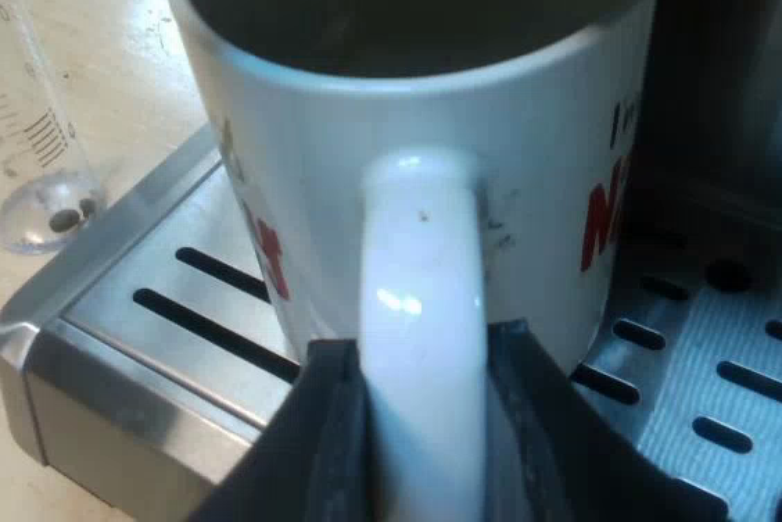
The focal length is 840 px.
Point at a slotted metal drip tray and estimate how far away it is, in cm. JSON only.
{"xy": [153, 365], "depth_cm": 19.9}
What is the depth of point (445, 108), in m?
0.12
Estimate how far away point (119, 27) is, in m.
0.40
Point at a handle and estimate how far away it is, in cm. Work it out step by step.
Location: (424, 326)
Edge pixels: (359, 335), (485, 335)
Apparent size = 485 − 359 = 126 px
Physical size ≈ 1.6 cm
Depth = focal length × physical size ÷ apparent size = 840 × 1.6 ÷ 126 = 10.7 cm
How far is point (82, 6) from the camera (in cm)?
41.5
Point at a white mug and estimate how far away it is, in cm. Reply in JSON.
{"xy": [415, 32], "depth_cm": 18.8}
